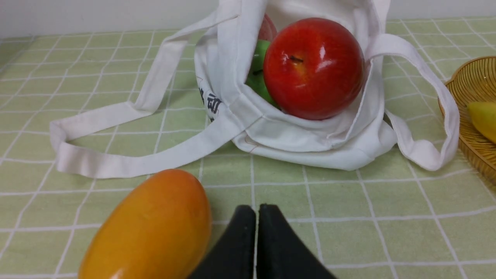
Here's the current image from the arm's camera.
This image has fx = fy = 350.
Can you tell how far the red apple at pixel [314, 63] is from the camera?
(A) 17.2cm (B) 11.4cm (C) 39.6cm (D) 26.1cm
(D)

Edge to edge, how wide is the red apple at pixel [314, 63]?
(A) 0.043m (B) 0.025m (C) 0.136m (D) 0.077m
(D)

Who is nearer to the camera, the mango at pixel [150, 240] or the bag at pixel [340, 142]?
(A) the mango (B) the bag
(A)

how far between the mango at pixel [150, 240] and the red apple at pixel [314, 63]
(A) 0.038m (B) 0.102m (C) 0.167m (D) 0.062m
(C)

